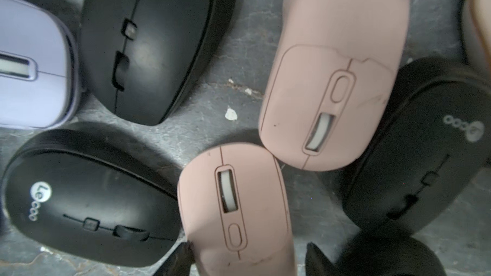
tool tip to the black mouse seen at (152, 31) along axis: 1.2 inches
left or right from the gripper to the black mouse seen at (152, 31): left
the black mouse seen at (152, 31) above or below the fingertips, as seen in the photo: above
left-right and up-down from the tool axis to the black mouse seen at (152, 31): left by 1.7 inches and up by 3.7 inches
